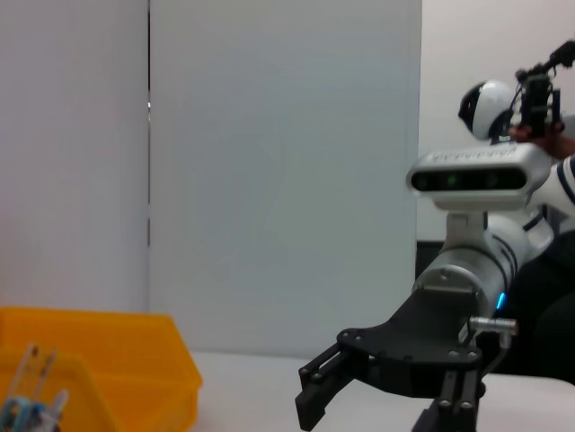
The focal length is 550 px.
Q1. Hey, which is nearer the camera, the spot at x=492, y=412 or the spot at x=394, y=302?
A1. spot at x=492, y=412

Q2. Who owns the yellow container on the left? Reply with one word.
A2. Unknown

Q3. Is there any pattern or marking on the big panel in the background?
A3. No, the panel looks plain and pale, with no obvious pattern.

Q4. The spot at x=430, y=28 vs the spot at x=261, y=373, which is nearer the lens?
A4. spot at x=261, y=373

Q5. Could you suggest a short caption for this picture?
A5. Robot arm near yellow bins

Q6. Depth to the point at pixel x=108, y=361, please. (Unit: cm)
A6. 51.5

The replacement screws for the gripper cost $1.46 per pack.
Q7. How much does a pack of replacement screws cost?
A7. $1.46 per pack

